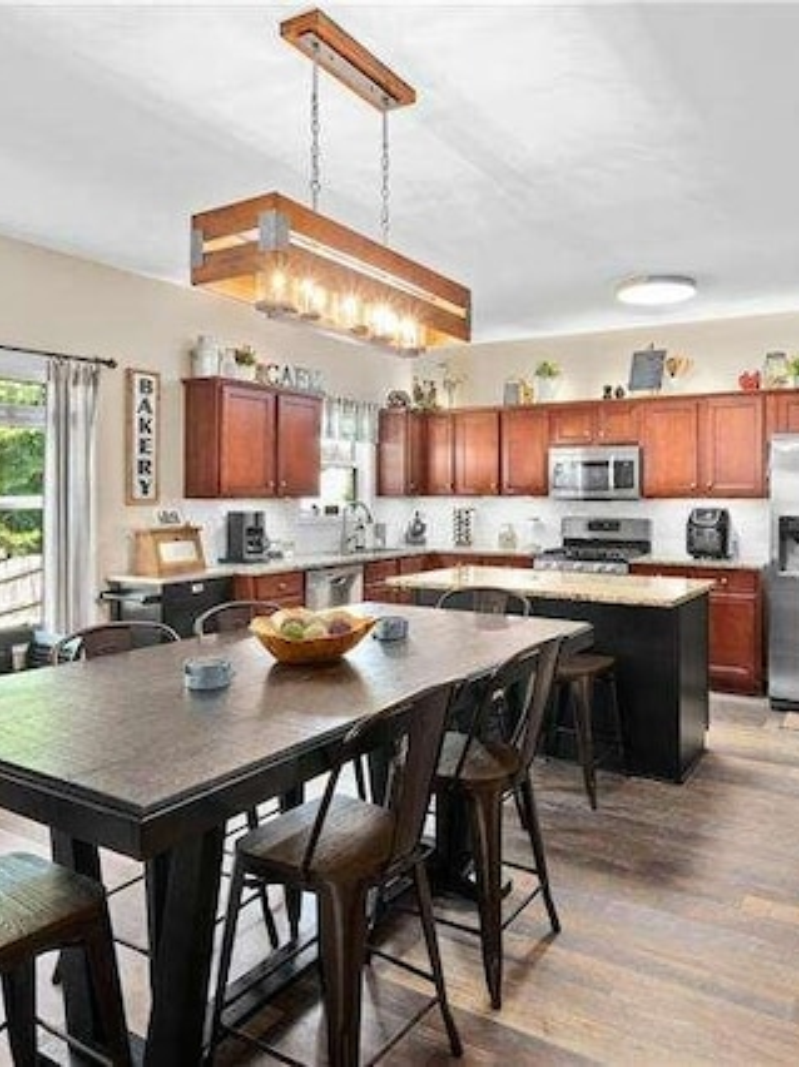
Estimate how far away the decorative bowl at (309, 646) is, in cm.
255.1
